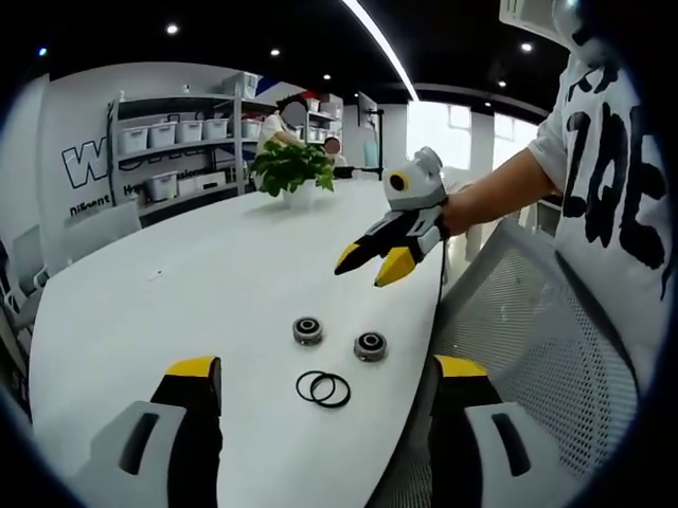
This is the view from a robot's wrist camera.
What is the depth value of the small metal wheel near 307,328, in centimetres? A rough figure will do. 29 centimetres
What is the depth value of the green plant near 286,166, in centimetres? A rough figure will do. 83 centimetres
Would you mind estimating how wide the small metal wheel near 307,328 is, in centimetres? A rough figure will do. 4 centimetres
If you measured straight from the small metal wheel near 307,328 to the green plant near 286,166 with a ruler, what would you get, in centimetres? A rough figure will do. 73 centimetres
